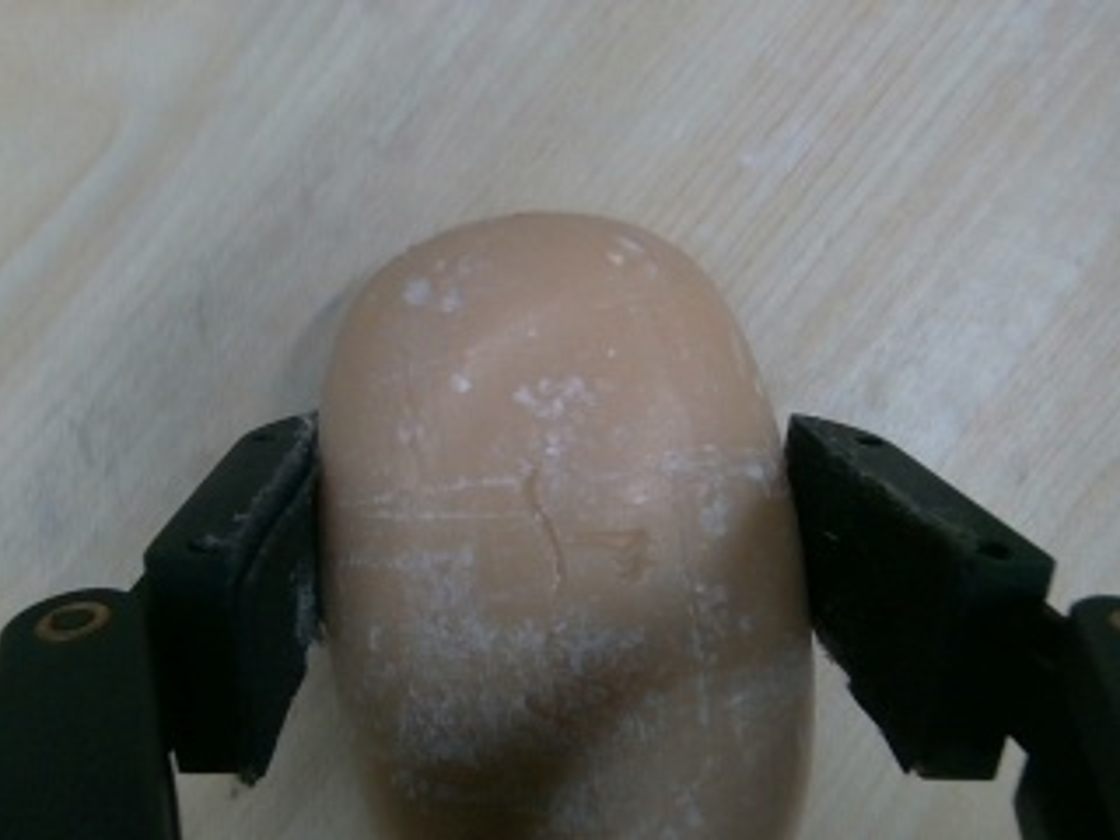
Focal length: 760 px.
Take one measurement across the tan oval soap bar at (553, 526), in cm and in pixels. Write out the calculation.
Real size ≈ 5.1 cm
Opposite edges: (323, 529), (792, 523)
Size in the image = √((792 - 323)² + (529 - 523)²) = 469 px
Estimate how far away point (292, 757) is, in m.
0.105
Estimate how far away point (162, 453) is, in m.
0.108
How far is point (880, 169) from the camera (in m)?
0.113
